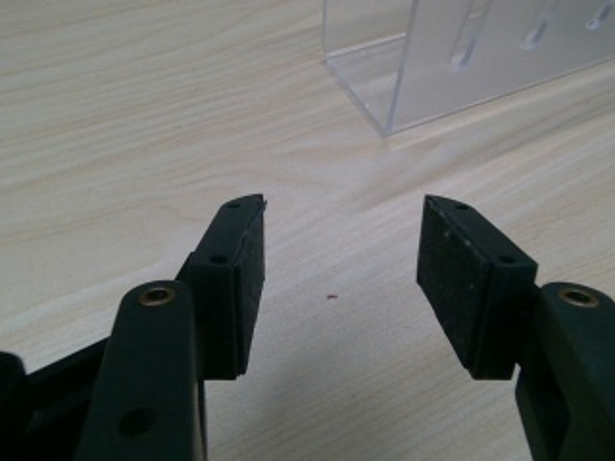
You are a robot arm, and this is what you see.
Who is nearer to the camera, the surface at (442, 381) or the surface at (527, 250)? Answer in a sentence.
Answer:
Between the surface at (442, 381) and the surface at (527, 250), the one more in the foreground is the surface at (442, 381).
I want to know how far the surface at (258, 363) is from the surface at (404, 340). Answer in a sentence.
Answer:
The distance from the surface at (258, 363) to the surface at (404, 340) is 4.8 cm.
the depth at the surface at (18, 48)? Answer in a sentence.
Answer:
From where the picture was taken, the surface at (18, 48) is about 22.4 cm away.
